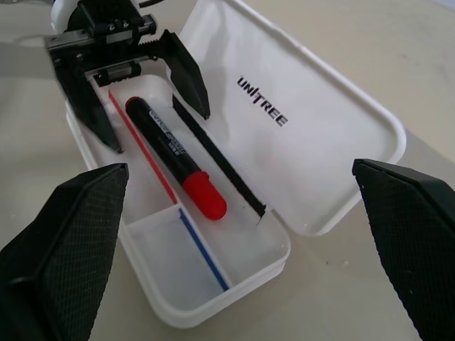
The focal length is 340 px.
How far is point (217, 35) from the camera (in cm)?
27.2
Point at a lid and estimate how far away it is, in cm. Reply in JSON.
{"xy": [290, 122], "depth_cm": 23.1}
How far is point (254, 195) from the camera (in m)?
0.245
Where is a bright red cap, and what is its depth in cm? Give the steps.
Pixel: (198, 187)
Edge pixels: (190, 175), (222, 216)
Size in pixels = sqrt((222 - 190)^2 + (216 - 175)^2) = 52 px
Physical size ≈ 3.7 cm
Depth = focal length * physical size / size in pixels = 340 * 3.7 / 52 = 24.2 cm
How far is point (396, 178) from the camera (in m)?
0.081
